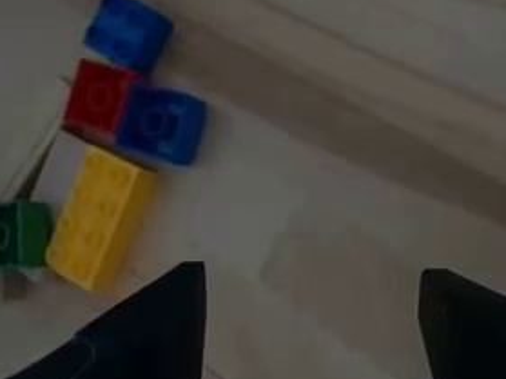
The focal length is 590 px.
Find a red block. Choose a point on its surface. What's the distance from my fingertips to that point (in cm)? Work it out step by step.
Where the fingertips would meet: pixel (320, 284), depth: about 10.9 cm
Red block: pixel (100, 89), depth: about 28.5 cm
Forward = object depth - fingertip depth = 28.5 - 10.9 = 17.6 cm
Right of the fingertips: about -9.0 cm
Down from the fingertips: about -6.4 cm
Distance = sqrt(forward^2 + right^2 + down^2) = sqrt(17.6^2 + (-9.0)^2 + (-6.4)^2) = 20.8 cm
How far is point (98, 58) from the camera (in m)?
0.313
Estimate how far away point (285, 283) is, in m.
0.267
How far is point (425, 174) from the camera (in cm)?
25.0
